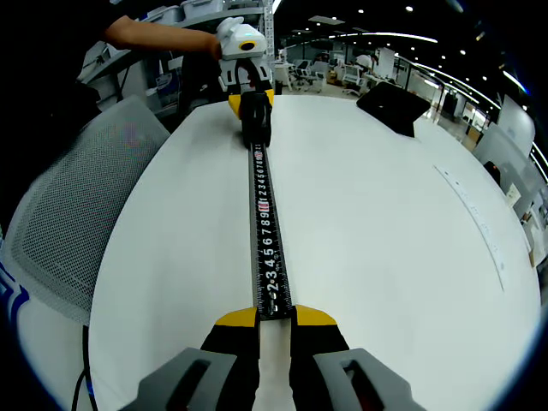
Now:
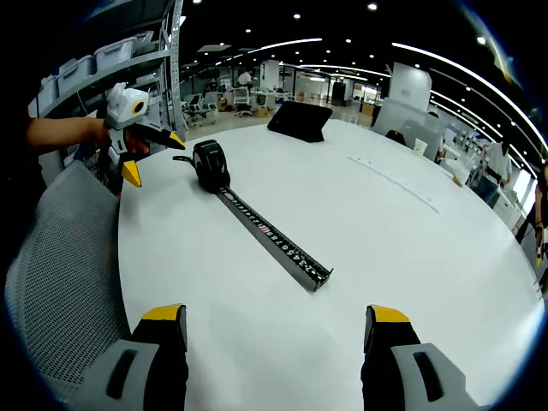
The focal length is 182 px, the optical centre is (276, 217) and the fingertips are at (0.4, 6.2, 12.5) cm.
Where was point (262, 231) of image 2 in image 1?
[258, 208]
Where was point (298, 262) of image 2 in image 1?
[266, 270]
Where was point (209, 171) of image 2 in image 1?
[250, 122]
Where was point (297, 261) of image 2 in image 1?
[266, 269]
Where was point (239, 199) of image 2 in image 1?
[266, 161]
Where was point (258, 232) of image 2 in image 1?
[254, 207]
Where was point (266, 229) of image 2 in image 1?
[266, 207]
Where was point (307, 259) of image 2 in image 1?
[280, 274]
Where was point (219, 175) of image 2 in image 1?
[259, 130]
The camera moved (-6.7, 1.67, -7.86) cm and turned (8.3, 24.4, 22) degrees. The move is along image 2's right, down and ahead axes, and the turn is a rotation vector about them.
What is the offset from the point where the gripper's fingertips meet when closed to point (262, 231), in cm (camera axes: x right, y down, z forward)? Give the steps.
In image 1: (258, 208)
Lens distortion: small
With the camera's turn undone = (258, 208) rotated by (-8.3, -24.4, -22) degrees = (175, 260)
Shift in x = 175 - 262 = -87 px
Pixels from centre = 175 - 276 = -101 px
Depth = (focal length × move right - pixels from centre × move ahead) / shift = (182 × (-6.7) - (-101) × (-7.86)) / (-87) = (-1219.4 - 793.86) / (-87) = -2013.26 / (-87) = 23.1 cm
Right of the camera = (x - centre x) × depth / focal length = (262 - 276) × 23.1 / 182 = -1.8 cm
Down from the camera = (y - centre y) × depth / focal length = (231 - 217) × 23.1 / 182 = 1.8 cm
Offset = (right, down, depth) - fingertips = (-1.8, 1.8, 23.1) - (0.4, 6.2, 12.5) = (-2.2, -4.4, 10.6) cm
Would closing now pinch that exact spot? no
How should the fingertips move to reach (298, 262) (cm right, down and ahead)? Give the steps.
In image 1: (266, 270)
Lens distortion: small
With the camera's turn undone = (266, 270) rotated by (-8.3, -24.4, -22) degrees = (211, 323)
Shift in x = 211 - 298 = -87 px
Pixels from centre = 211 - 276 = -65 px
Depth = (focal length × move right - pixels from centre × move ahead) / shift = (182 × (-6.7) - (-65) × (-7.86)) / (-87) = (-1219.4 - 510.9) / (-87) = -1730.3 / (-87) = 19.9 cm
Right of the camera = (x - centre x) × depth / focal length = (298 - 276) × 19.9 / 182 = 2.4 cm
Down from the camera = (y - centre y) × depth / focal length = (262 - 217) × 19.9 / 182 = 4.9 cm
Offset = (right, down, depth) - fingertips = (2.4, 4.9, 19.9) - (0.4, 6.2, 12.5) = (2.0, -1.3, 7.4) cm
Would closing now pinch that exact spot? no
